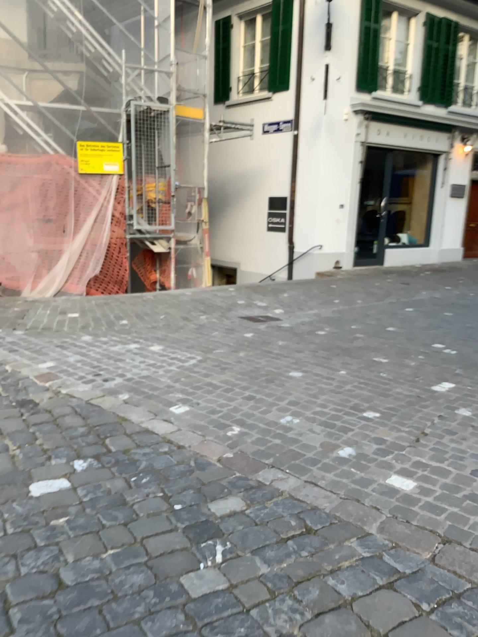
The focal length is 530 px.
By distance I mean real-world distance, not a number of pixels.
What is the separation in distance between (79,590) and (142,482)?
0.72 meters

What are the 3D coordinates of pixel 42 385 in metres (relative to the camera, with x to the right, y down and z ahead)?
(-1.33, 0.50, 3.62)

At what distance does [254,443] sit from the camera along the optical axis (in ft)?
9.30

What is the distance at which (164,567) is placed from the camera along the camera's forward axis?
1.81 metres

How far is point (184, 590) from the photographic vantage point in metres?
1.70

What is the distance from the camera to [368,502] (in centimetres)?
226

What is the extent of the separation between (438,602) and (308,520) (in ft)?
1.88

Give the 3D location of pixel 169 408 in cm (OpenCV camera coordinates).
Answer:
(-42, 60, 330)

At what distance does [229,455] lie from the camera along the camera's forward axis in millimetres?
2695

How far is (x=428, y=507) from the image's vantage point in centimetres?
222

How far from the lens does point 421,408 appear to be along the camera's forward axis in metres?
3.31

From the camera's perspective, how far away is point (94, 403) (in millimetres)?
3340

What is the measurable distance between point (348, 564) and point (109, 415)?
1.75 m

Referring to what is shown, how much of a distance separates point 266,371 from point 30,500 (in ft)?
7.11

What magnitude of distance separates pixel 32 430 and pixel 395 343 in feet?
10.8

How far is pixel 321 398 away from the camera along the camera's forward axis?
3488 millimetres

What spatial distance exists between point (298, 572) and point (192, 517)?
0.52 metres

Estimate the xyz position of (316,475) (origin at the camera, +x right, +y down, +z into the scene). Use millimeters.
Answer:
(365, 766, 2496)
